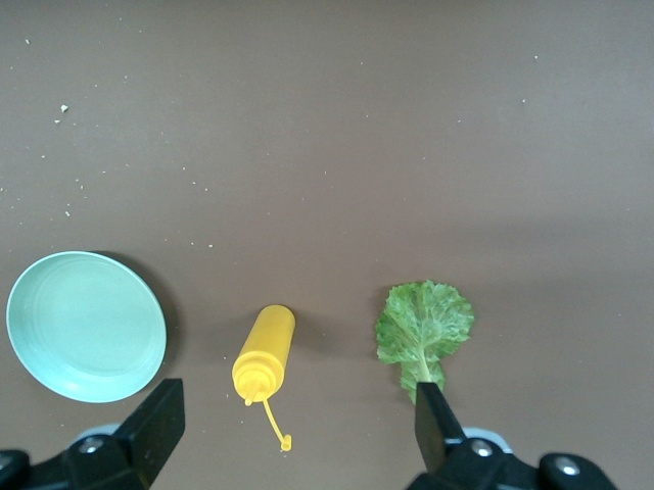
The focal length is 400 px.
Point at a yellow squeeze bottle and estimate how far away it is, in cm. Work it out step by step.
Pixel: (258, 372)
Opposite edges: (232, 376), (283, 378)
Apparent span = √((283 − 232)² + (378 − 376)²) = 51 px
Actual span ≈ 4.6 cm
Depth = focal length × actual span / apparent span = 400 × 4.6 / 51 = 36.1 cm
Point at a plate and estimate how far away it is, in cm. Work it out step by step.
Pixel: (87, 324)
Opposite edges: (15, 286), (158, 368)
Apparent span = √((158 − 15)² + (368 − 286)²) = 165 px
Actual span ≈ 19.9 cm
Depth = focal length × actual span / apparent span = 400 × 19.9 / 165 = 48.2 cm
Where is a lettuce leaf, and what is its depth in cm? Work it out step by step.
Pixel: (425, 321)
Opposite edges: (379, 317), (450, 354)
Apparent span = √((450 − 379)² + (354 − 317)²) = 80 px
Actual span ≈ 9.9 cm
Depth = focal length × actual span / apparent span = 400 × 9.9 / 80 = 49.5 cm
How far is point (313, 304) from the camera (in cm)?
49.1
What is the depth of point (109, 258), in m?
0.46
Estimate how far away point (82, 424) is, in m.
0.54
